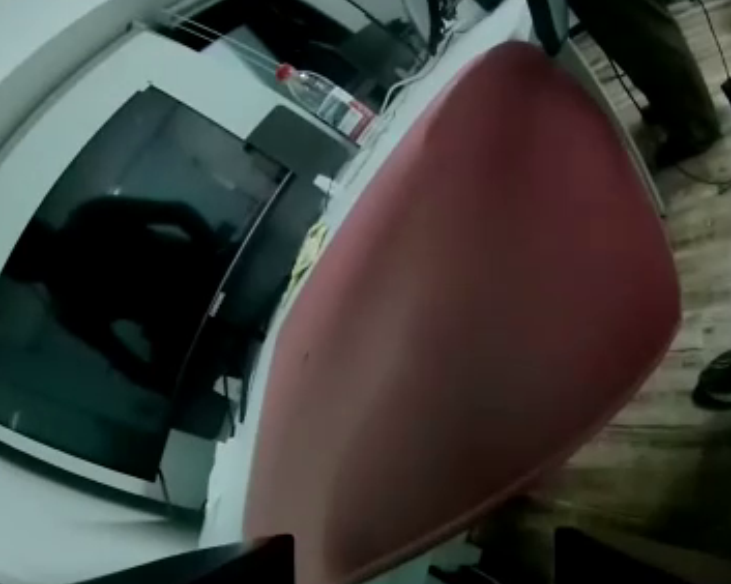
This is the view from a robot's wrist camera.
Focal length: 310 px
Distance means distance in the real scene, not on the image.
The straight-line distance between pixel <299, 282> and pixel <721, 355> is 92 centimeters.
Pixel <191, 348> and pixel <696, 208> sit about 130 centimeters from each other.
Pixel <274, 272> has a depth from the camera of 72 centimeters.
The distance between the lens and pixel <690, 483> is 35 centimeters.
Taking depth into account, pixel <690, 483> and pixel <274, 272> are 105 centimeters apart.
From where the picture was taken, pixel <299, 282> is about 55 centimeters away.
